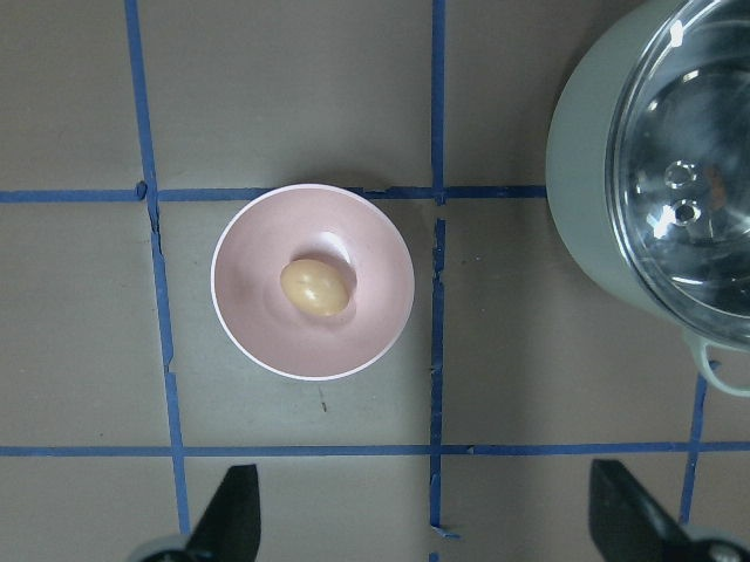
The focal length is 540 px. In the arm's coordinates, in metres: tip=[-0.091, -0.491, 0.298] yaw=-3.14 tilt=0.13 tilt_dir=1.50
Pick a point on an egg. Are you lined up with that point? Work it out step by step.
Egg: at (313, 287)
Where the gripper would land: (397, 279)
Gap right in the image ≈ -0.066 m
Gap up in the image ≈ -0.009 m
Image right, in the arm's axes = (cos(yaw), sin(yaw)) = (cos(-3.14), sin(-3.14)) = (-1.000, -0.002)
Image up, in the arm's axes = (-sin(yaw), cos(yaw)) = (0.002, -1.000)
Move = gap right × image right + gap up × image up = -0.066 × (-1.000, -0.002) + (-0.009) × (0.002, -1.000) = (0.066, 0.009) m
New position = tip + move = (-0.091, -0.491) + (0.066, 0.009) = (-0.025, -0.482) m
Length of the move = √(0.066² + 0.009²) = 0.067 m
Lined up (within 0.02 m)? 0.067 ≥ 0.02, so no
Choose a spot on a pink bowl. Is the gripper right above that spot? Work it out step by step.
Pink bowl: at (324, 223)
Where the gripper would land: (397, 279)
Gap right in the image ≈ -0.059 m
Gap up in the image ≈ 0.038 m
Image right, in the arm's axes = (cos(yaw), sin(yaw)) = (cos(-3.14), sin(-3.14)) = (-1.000, -0.002)
Image up, in the arm's axes = (-sin(yaw), cos(yaw)) = (0.002, -1.000)
Move = gap right × image right + gap up × image up = -0.059 × (-1.000, -0.002) + 0.038 × (0.002, -1.000) = (0.059, -0.038) m
New position = tip + move = (-0.091, -0.491) + (0.059, -0.038) = (-0.032, -0.529) m
Length of the move = √(0.059² + (-0.038)²) = 0.070 m
Lined up (within 0.02 m)? 0.070 ≥ 0.02, so no
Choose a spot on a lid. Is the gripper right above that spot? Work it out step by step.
Lid: at (677, 157)
Where the gripper would land: (397, 279)
Gap right in the image ≈ 0.207 m
Gap up in the image ≈ 0.090 m
Image right, in the arm's axes = (cos(yaw), sin(yaw)) = (cos(-3.14), sin(-3.14)) = (-1.000, -0.002)
Image up, in the arm's axes = (-sin(yaw), cos(yaw)) = (0.002, -1.000)
Move = gap right × image right + gap up × image up = 0.207 × (-1.000, -0.002) + 0.090 × (0.002, -1.000) = (-0.207, -0.090) m
New position = tip + move = (-0.091, -0.491) + (-0.207, -0.090) = (-0.298, -0.581) m
Length of the move = √((-0.207)² + (-0.090)²) = 0.226 m
Lined up (within 0.02 m)? 0.226 ≥ 0.02, so no
